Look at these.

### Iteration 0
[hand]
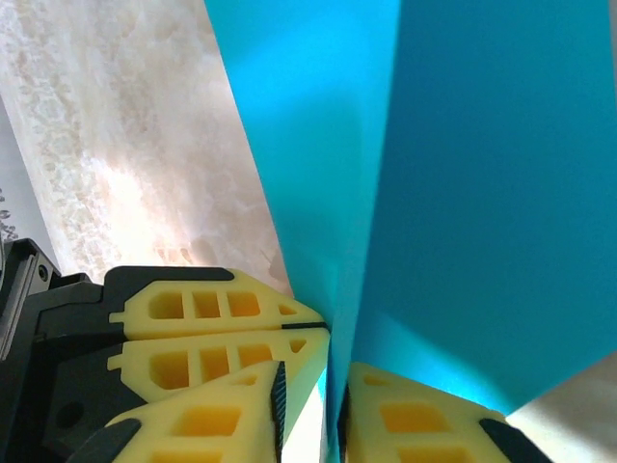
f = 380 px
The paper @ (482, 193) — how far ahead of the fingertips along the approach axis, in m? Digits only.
0.007
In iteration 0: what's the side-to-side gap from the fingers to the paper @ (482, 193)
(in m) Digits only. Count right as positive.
0.036

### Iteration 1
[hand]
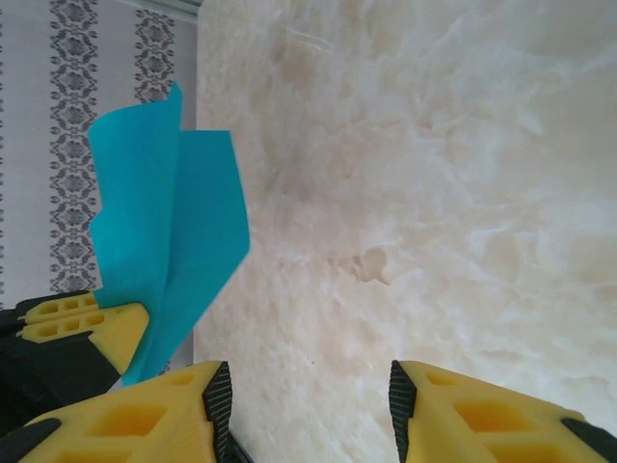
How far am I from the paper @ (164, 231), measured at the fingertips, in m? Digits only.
0.158
